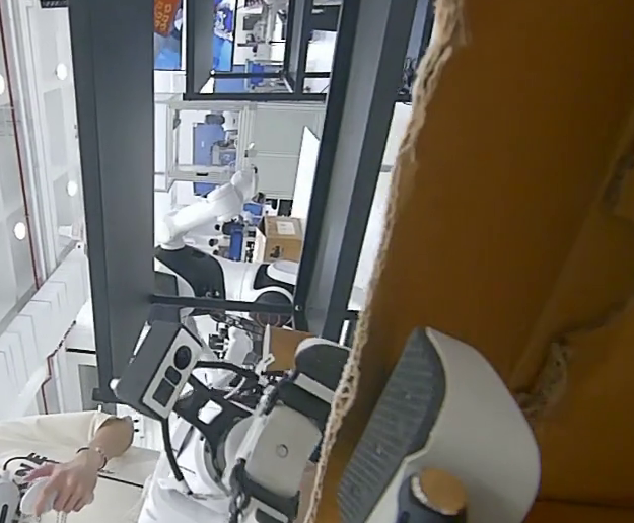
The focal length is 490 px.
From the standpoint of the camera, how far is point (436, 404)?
0.283 ft

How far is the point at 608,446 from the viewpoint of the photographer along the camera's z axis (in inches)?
8.80

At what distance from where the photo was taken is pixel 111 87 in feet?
1.863

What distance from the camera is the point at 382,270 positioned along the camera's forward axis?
136 mm

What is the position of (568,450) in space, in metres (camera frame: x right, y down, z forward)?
(0.100, 0.079, 0.223)

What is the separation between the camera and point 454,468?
0.264ft

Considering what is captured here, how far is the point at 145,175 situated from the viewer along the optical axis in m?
0.744

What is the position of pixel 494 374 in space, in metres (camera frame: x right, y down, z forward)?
(0.030, 0.021, 0.095)

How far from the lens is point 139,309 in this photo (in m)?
0.760

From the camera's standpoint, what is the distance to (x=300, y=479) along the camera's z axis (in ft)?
0.991

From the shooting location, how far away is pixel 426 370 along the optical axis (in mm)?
96
